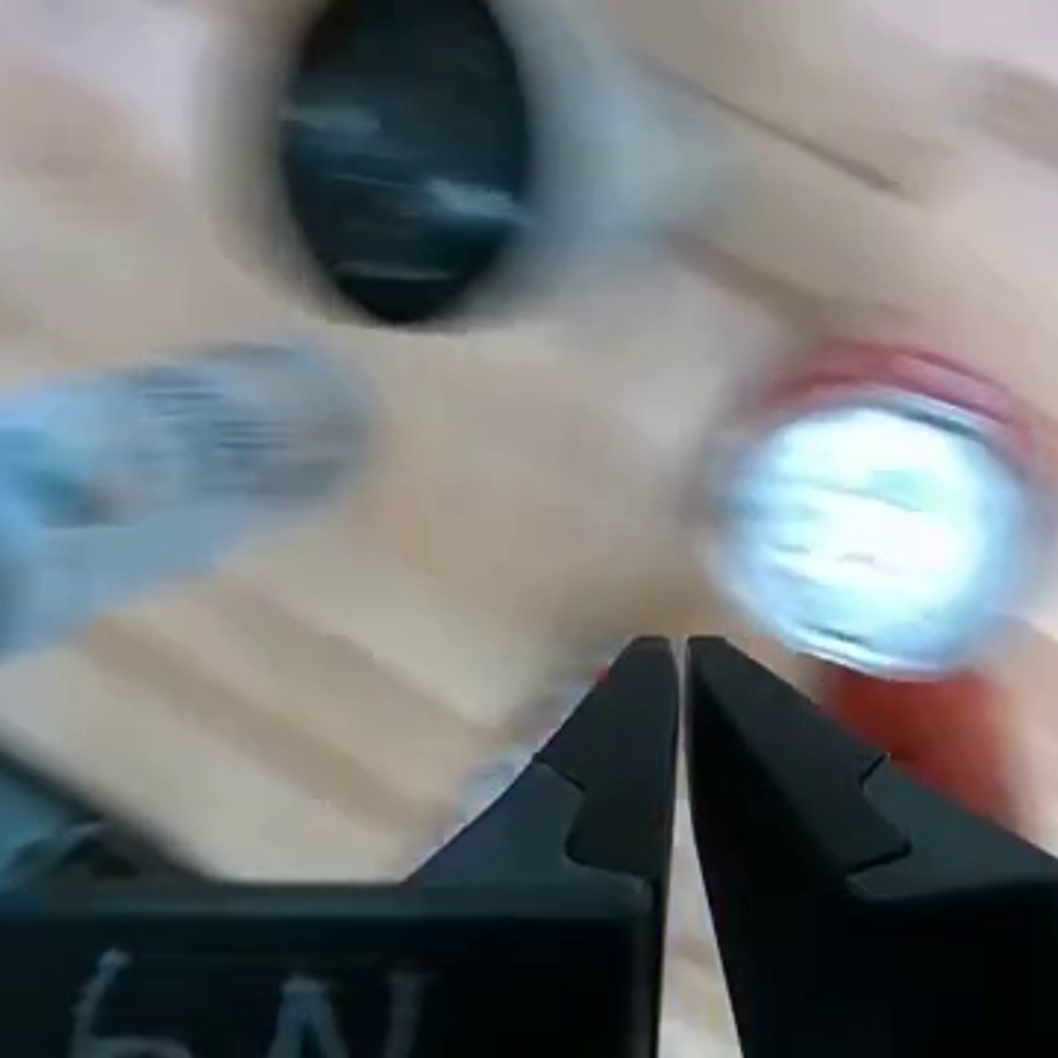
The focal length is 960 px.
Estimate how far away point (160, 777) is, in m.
0.403
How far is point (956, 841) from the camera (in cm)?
6.2
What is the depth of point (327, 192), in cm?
14.7
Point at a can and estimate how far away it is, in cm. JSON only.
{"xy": [10, 512], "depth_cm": 18.6}
